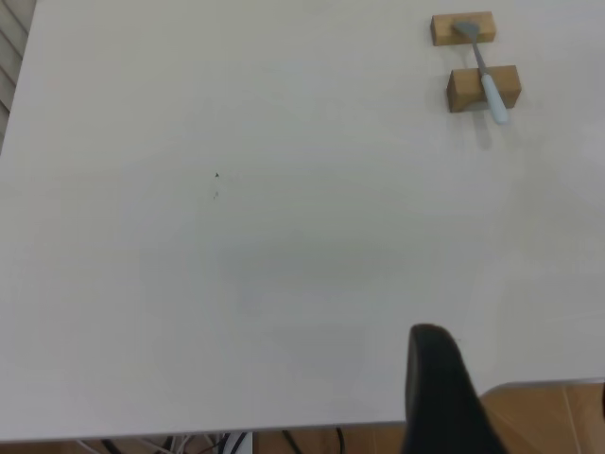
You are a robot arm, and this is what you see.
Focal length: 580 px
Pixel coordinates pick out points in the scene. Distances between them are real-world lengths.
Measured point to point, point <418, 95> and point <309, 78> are 112mm apart.
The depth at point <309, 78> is 598mm.
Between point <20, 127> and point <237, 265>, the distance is 276mm.
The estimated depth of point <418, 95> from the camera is 582mm.
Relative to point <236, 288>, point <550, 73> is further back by 81mm.
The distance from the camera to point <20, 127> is 590mm.
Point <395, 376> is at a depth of 102mm.
